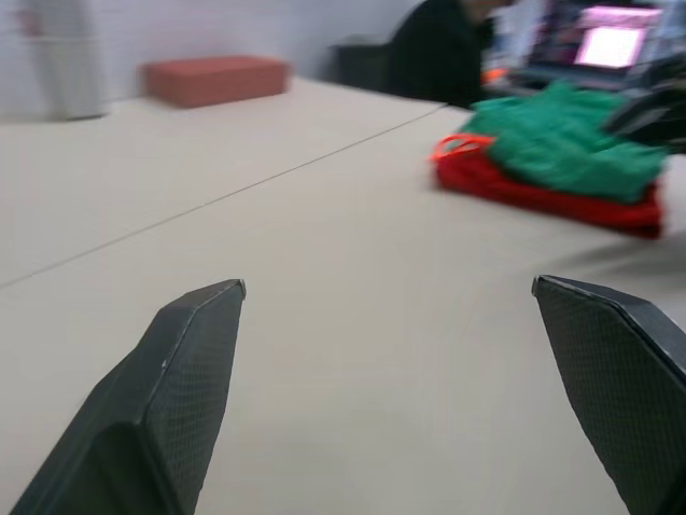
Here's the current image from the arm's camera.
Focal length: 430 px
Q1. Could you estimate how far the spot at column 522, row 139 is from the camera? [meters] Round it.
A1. Approximately 0.46 m.

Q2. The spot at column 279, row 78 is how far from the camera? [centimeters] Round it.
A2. Approximately 80 cm.

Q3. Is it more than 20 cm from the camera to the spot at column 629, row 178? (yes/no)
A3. Yes.

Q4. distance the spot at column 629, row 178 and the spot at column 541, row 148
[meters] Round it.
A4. Approximately 0.09 m.

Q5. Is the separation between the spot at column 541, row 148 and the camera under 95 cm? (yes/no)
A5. Yes.

